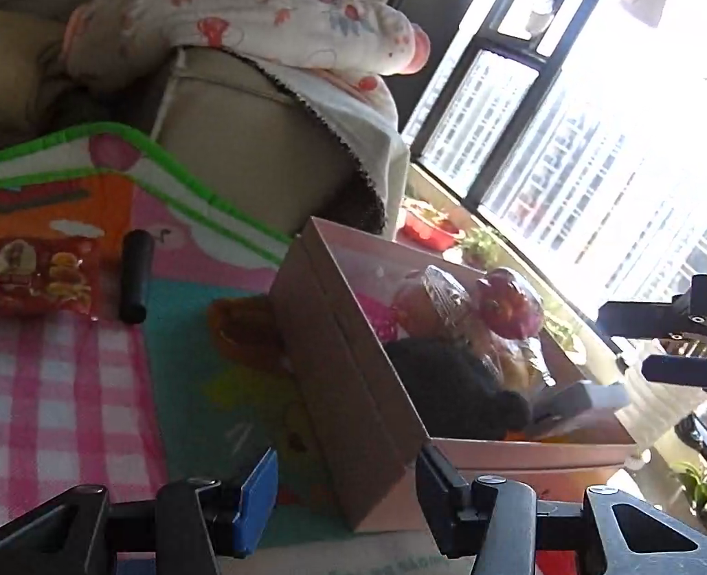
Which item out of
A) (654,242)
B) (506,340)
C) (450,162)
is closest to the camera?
(506,340)

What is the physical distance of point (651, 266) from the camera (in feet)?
6.86

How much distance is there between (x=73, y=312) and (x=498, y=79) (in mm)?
3089

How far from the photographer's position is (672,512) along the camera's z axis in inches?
49.84

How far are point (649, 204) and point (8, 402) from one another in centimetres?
251.0

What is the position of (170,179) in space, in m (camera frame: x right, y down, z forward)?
(-0.154, -0.093, 0.412)

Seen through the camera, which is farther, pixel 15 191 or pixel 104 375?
pixel 15 191

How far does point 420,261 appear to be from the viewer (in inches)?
15.56

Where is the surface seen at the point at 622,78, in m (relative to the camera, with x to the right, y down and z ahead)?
(1.360, -1.091, 2.208)

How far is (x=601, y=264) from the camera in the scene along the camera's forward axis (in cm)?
229.3

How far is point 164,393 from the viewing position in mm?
242

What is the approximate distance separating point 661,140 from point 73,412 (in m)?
2.56

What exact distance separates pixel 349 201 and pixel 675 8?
236.8 centimetres

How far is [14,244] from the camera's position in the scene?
0.25 metres

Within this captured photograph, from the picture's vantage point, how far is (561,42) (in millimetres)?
2430

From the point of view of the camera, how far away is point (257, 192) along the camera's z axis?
1.508 feet

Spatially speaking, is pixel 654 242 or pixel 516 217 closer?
pixel 654 242

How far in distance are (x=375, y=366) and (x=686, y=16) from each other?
2.58m

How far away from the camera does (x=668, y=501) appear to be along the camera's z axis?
4.454 ft

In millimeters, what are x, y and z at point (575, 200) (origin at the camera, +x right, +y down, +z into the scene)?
(1126, -459, 2432)

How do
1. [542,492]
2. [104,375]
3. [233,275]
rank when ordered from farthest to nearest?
1. [233,275]
2. [542,492]
3. [104,375]

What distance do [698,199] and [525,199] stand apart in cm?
97.2

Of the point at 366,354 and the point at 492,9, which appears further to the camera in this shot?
the point at 492,9
